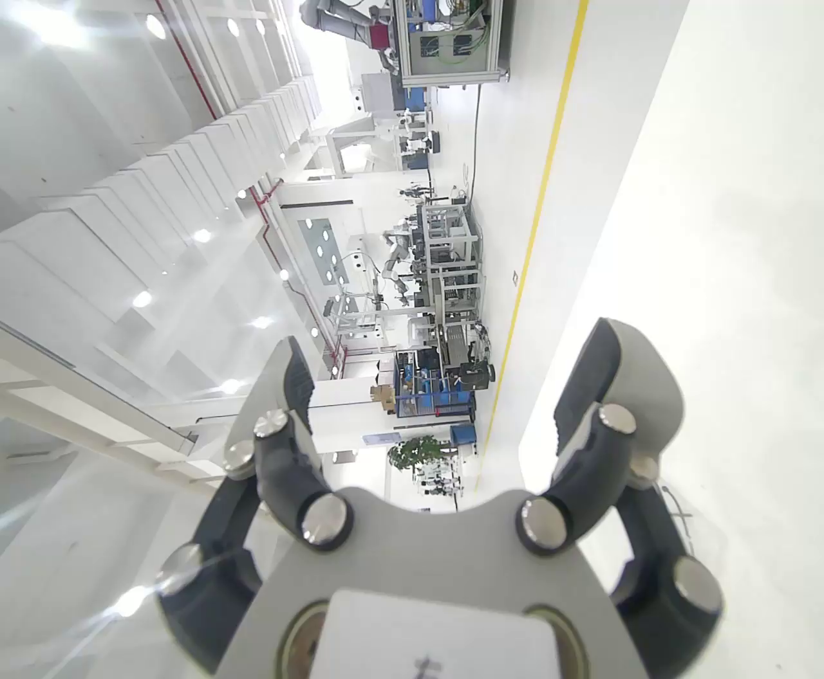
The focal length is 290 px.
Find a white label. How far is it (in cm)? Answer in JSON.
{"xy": [373, 635], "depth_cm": 4.3}
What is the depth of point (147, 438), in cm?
326.5
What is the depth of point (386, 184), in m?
6.28
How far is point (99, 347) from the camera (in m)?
2.95
